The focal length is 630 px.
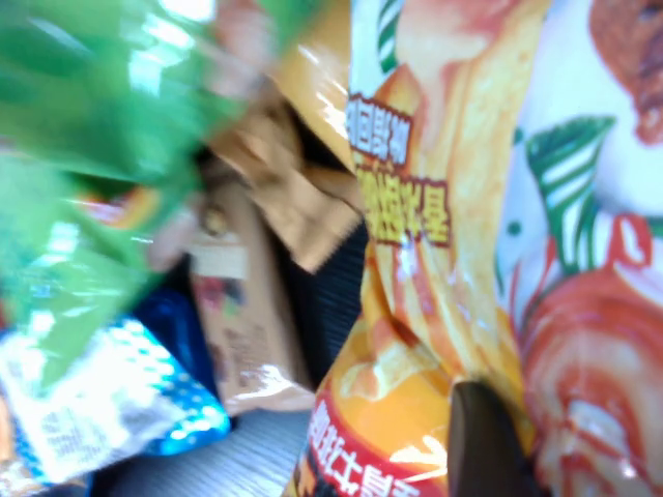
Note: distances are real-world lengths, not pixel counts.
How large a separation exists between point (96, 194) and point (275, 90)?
0.095 meters

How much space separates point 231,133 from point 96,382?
14.7 cm

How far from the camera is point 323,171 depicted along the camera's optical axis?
29.6 cm

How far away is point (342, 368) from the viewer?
14.1cm

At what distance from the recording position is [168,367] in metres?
0.327

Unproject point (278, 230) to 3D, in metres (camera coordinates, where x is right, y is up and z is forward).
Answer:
(-0.025, 0.016, 0.308)

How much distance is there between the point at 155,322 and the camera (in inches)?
13.02

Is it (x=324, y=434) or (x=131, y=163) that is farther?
(x=131, y=163)

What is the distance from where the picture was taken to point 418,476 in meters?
0.113

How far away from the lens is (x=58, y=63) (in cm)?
22.8

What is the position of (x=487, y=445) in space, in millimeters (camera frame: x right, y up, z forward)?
(23, -27, 92)

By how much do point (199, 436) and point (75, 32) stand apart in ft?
0.725

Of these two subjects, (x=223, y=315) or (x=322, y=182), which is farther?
(x=223, y=315)

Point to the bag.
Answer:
[435,207]

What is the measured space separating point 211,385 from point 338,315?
8.6cm

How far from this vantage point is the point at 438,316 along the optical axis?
0.109 metres

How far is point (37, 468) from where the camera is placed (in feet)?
1.131

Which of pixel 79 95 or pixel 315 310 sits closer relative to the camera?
pixel 79 95
